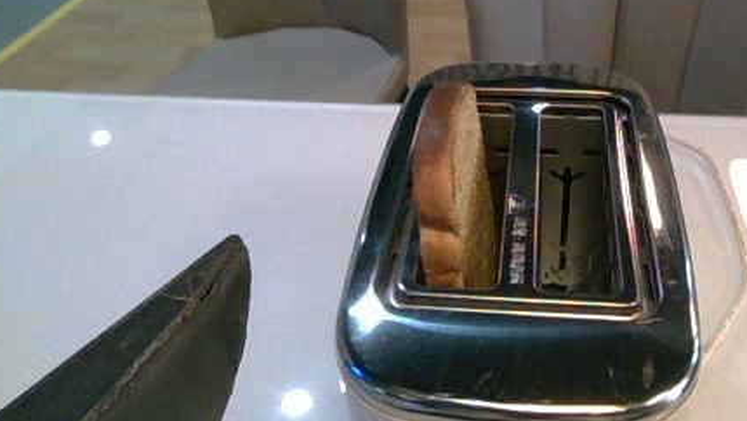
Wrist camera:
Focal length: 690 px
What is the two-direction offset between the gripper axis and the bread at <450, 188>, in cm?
left 2.0 cm, down 11.3 cm
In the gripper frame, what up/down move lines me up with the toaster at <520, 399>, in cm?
down 15.0 cm
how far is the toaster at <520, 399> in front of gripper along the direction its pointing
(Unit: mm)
92 mm
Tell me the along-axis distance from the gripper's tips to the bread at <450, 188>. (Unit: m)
0.172 m
